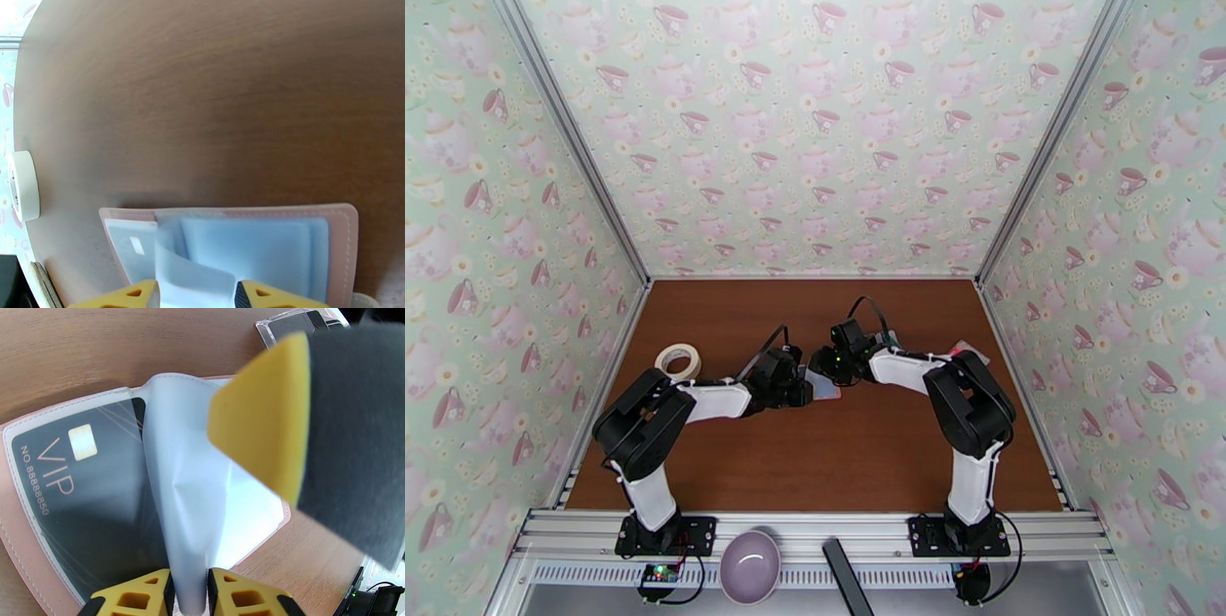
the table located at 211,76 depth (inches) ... 4.2
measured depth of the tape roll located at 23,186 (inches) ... 11.0
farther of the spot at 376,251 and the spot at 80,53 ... spot at 80,53
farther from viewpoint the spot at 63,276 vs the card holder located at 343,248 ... spot at 63,276
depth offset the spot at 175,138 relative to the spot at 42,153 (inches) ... -5.7
